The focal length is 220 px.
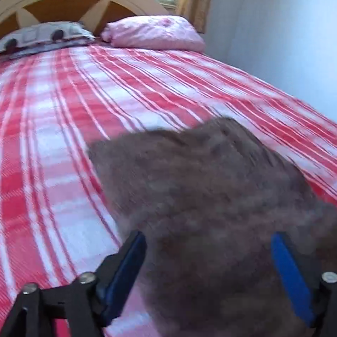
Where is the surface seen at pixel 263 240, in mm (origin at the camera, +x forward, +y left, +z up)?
(150, -73, -57)

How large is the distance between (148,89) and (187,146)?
0.890 feet

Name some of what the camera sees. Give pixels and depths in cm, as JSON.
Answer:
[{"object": "red-and-white checked bedspread", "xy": [37, 149], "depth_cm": 25.3}]

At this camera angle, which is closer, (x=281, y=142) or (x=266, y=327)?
(x=266, y=327)

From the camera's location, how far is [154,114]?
0.372 meters

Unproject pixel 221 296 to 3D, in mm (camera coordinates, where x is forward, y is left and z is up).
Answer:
(120, -31, -83)

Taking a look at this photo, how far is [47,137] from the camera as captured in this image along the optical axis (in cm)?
27.9

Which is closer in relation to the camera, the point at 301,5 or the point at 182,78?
the point at 182,78

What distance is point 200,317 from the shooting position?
0.111 metres

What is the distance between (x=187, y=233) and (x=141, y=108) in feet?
0.935

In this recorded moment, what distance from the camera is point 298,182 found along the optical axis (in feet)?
0.672

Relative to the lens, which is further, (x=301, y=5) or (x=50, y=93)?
(x=301, y=5)

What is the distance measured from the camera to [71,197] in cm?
20.2

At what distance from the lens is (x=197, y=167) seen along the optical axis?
8.46 inches

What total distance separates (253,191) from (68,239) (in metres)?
0.177

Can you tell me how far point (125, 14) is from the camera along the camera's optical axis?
1.142 metres

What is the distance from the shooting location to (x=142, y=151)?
22.4 centimetres

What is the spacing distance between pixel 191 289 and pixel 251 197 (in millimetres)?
104
